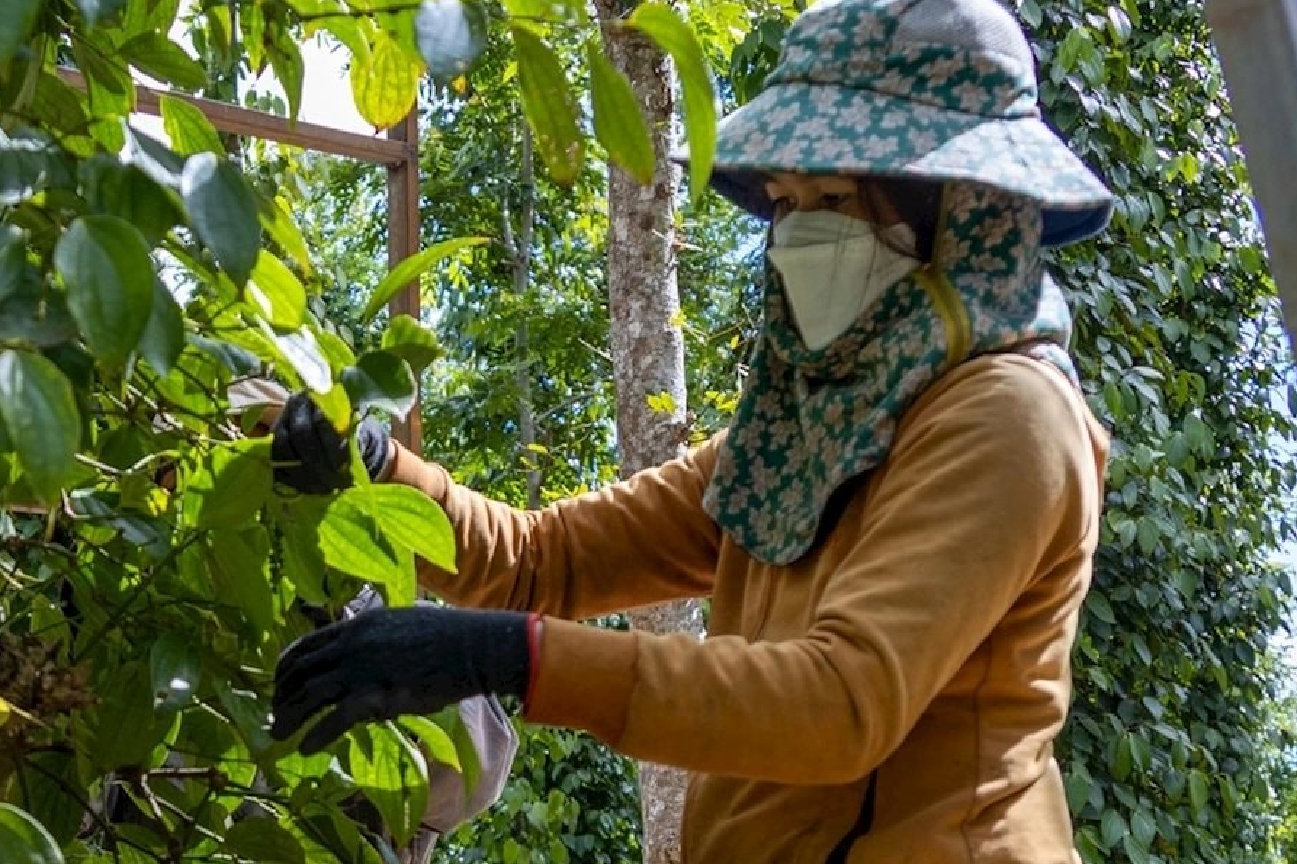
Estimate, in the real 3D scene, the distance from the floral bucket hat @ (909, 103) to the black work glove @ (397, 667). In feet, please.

2.6 feet

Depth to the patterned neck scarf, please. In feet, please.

8.7 feet

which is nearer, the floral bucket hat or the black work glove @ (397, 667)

the black work glove

